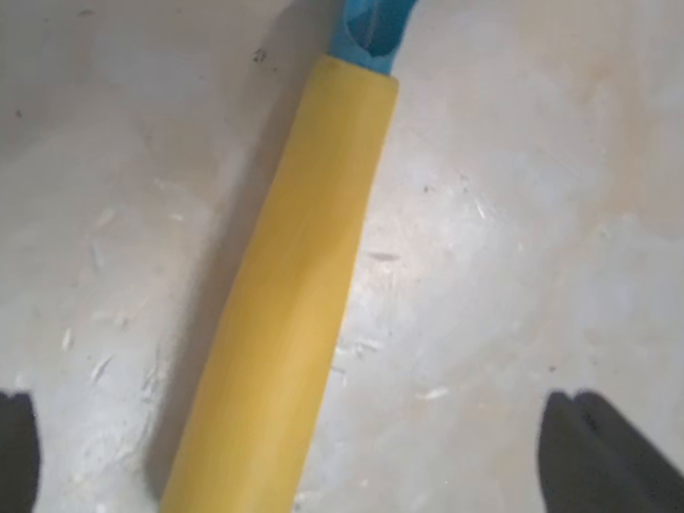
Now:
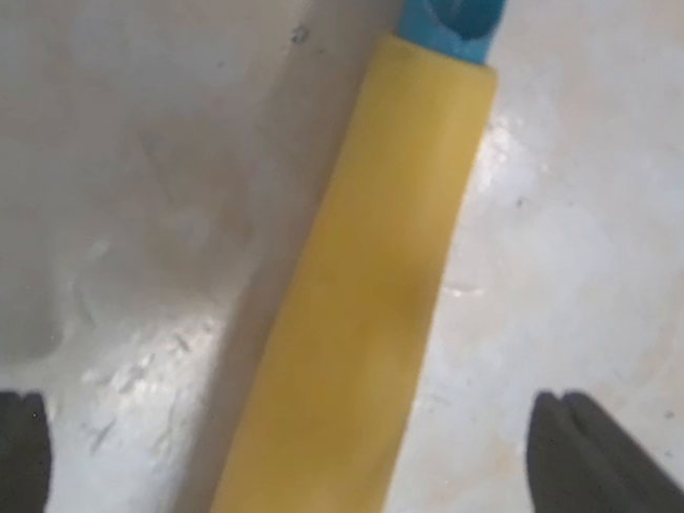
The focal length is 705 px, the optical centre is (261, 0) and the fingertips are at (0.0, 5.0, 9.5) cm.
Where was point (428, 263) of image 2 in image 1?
[349, 229]
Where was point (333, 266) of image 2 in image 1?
[279, 234]
